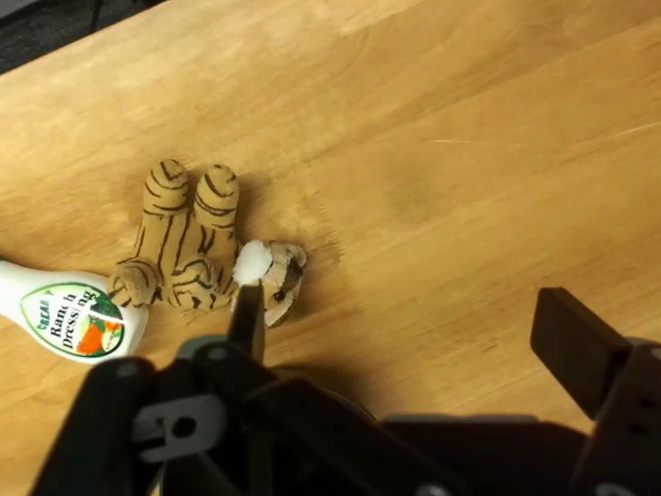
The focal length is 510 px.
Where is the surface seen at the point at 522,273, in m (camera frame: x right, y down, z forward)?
(0.150, 0.020, 0.406)

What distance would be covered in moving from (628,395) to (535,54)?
34.4 centimetres

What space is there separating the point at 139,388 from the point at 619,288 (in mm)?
413

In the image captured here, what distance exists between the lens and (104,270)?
0.379 m

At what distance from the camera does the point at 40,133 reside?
1.180ft

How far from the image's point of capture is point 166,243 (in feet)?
1.089

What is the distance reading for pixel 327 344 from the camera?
402 mm

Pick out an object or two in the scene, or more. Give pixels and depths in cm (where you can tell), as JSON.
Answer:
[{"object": "dressing bottle", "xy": [66, 313], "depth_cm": 34.0}, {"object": "tiger plushie", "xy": [184, 254]}]

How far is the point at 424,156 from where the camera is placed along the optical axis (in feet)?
1.264

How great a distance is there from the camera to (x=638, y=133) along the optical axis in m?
0.396

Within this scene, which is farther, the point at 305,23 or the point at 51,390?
the point at 51,390

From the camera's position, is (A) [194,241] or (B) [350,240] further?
(B) [350,240]

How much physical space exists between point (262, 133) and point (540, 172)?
21.3 centimetres

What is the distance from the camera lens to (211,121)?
0.368 meters

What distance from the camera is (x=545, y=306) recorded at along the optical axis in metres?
0.158

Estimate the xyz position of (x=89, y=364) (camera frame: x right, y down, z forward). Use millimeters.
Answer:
(-173, 83, 352)

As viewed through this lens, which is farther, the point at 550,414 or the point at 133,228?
the point at 550,414

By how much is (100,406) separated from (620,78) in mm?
422
